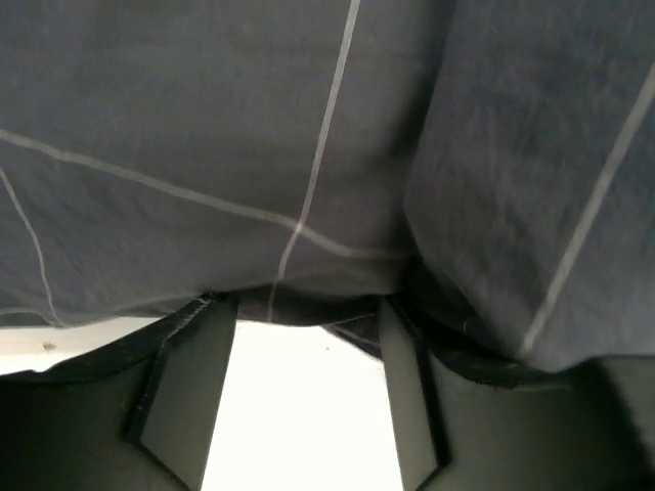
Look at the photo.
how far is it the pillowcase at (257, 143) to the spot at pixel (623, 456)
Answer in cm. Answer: 11.0 centimeters
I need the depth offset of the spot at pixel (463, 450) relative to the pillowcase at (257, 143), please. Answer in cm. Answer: -5.7 centimeters
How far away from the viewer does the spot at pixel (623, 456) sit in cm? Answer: 3.3 centimeters
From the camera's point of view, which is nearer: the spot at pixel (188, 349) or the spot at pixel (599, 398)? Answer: the spot at pixel (599, 398)
